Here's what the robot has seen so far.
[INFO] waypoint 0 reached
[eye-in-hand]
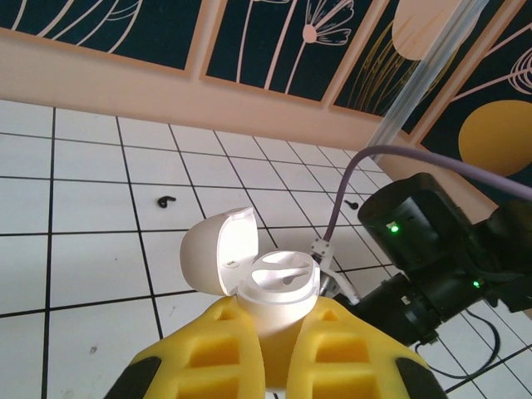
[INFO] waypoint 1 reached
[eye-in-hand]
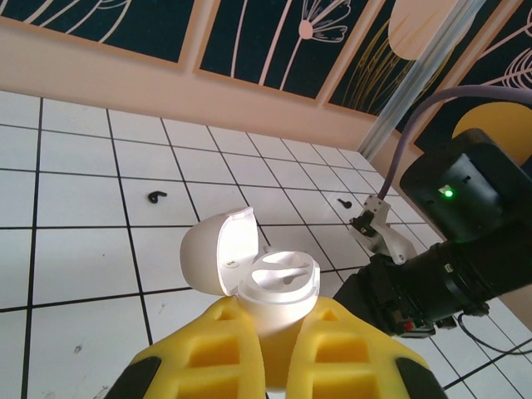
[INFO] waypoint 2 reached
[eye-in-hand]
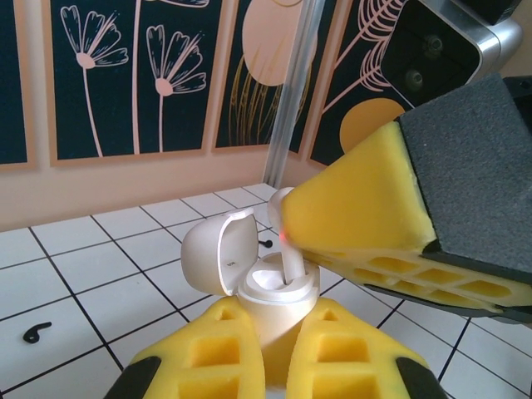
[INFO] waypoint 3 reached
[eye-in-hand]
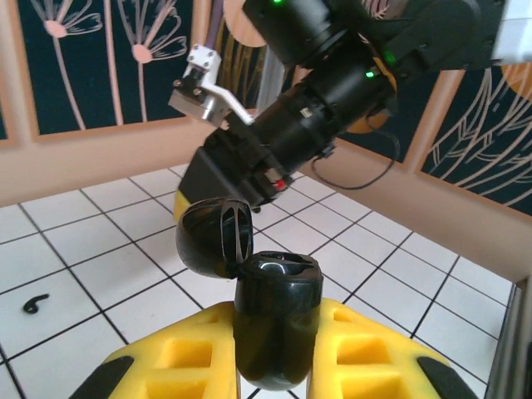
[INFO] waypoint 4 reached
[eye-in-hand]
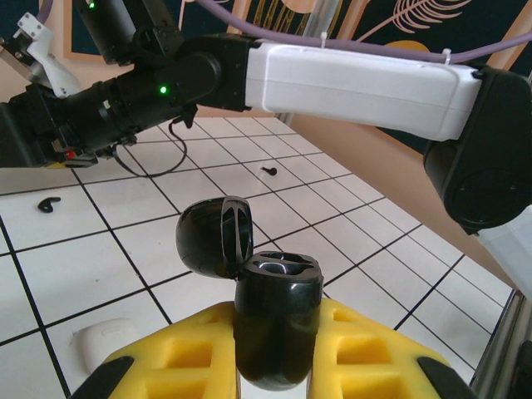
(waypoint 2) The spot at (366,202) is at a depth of 8.2 cm.
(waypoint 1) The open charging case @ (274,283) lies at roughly 9.2 cm from the camera.
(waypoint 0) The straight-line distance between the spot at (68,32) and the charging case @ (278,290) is 59.9 cm.
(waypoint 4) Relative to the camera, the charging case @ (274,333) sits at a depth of 7.0 cm.
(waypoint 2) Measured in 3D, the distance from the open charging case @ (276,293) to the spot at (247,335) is 1.4 cm.
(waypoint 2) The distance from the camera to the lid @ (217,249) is 8.1 cm.
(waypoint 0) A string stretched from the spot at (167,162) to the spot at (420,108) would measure 71.1 cm.
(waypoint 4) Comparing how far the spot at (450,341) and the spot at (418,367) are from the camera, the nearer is the spot at (418,367).
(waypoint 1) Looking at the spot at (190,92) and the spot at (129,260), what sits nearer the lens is the spot at (129,260).
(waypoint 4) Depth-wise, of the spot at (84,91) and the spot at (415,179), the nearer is the spot at (84,91).
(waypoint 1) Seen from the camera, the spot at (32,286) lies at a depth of 31.5 cm.
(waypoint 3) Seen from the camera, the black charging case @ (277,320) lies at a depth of 7.0 cm.
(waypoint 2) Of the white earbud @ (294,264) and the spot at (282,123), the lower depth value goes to the white earbud @ (294,264).
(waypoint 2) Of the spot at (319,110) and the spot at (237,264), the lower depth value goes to the spot at (237,264).
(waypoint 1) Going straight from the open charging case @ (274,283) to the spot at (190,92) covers 63.3 cm.
